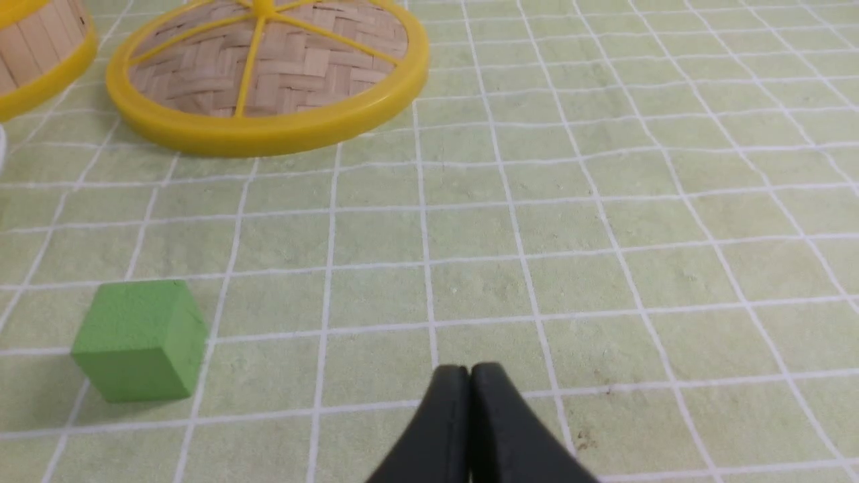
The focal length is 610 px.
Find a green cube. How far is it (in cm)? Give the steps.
Position in the image: (138, 347)
Edges: (74, 344), (205, 338)
Apparent size = √((205 - 74)² + (344 - 338)²) = 131 px
Real size ≈ 5.0 cm
Distance = focal length · real size / apparent size = 610 · 5.0 / 131 = 23.3 cm
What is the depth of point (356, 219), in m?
0.33
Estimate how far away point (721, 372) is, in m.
0.25
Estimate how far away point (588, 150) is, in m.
0.37
